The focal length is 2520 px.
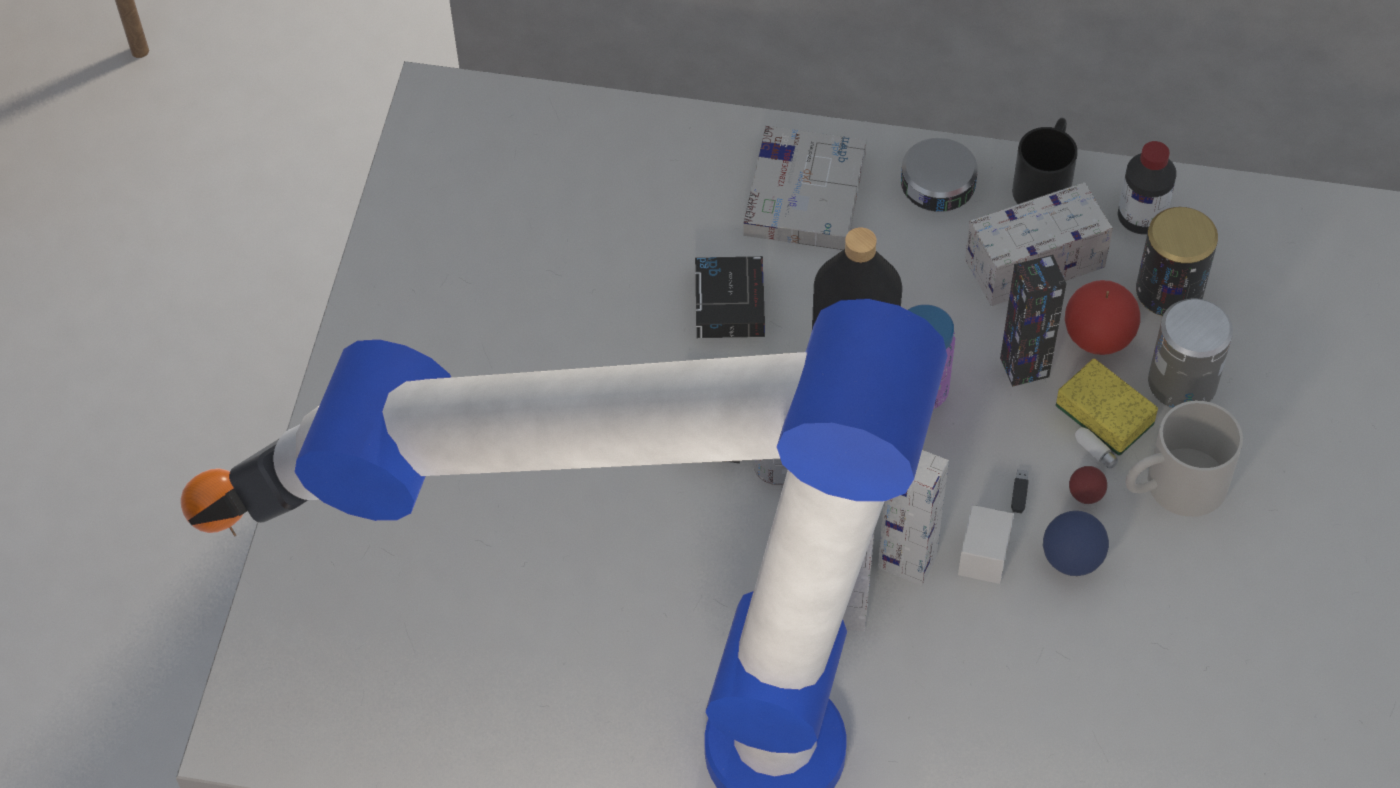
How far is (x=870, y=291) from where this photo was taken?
2.455 m

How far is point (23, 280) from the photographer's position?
3667mm

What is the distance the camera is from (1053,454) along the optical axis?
265.8 cm

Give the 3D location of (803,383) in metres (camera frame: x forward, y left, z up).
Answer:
(1.885, -0.077, 0.008)

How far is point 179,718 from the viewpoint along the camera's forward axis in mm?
3281

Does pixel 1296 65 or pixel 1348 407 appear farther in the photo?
pixel 1296 65

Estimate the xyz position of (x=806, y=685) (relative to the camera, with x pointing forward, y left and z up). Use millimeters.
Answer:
(2272, -96, -263)

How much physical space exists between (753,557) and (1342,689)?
0.604 metres

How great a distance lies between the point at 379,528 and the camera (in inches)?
103.22

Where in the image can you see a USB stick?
(1020, 491)

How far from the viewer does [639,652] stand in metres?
2.539

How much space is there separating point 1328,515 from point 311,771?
107.1 cm

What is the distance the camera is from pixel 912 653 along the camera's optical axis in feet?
8.311

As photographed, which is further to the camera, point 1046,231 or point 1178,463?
point 1046,231

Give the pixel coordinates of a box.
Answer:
(1032, 320)

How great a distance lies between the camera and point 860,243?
7.961ft

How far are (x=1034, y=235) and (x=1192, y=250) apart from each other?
6.73 inches

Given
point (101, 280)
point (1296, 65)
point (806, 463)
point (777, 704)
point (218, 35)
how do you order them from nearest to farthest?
point (806, 463)
point (777, 704)
point (1296, 65)
point (101, 280)
point (218, 35)

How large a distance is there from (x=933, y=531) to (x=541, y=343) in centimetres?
50.7
